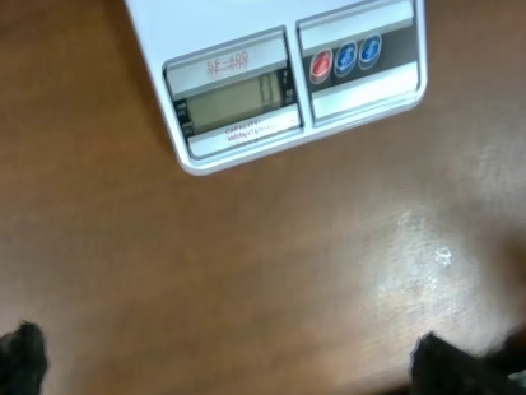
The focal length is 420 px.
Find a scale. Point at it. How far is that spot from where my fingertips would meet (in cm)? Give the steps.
Where the fingertips would meet: pixel (232, 354), depth ≈ 9.5 cm
Scale: pixel (284, 56), depth ≈ 22.1 cm
Forward = object depth − fingertip depth = 22.1 − 9.5 = 12.6 cm
Right of the fingertips ≈ 2.7 cm
Down from the fingertips ≈ -11.5 cm
Straight-line distance = √(forward² + right² + down²) = √(12.6² + 2.7² + (-11.5)²) = 17.3 cm
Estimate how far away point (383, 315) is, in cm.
30.4
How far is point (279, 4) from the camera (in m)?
0.210
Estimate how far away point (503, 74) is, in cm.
26.4
